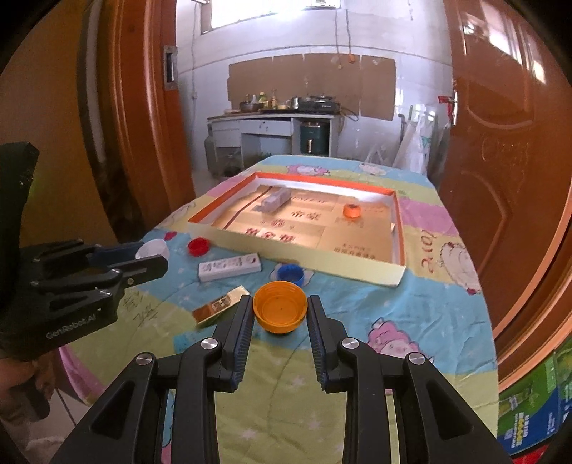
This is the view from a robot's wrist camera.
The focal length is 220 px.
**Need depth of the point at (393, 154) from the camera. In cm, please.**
179.5 cm.

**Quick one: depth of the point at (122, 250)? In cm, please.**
14.9 cm.

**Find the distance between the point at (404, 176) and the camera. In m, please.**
0.555 m.

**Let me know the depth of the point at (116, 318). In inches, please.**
3.7 in.

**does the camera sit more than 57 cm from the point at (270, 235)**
No.

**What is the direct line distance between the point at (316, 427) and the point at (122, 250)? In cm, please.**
20.7 cm.

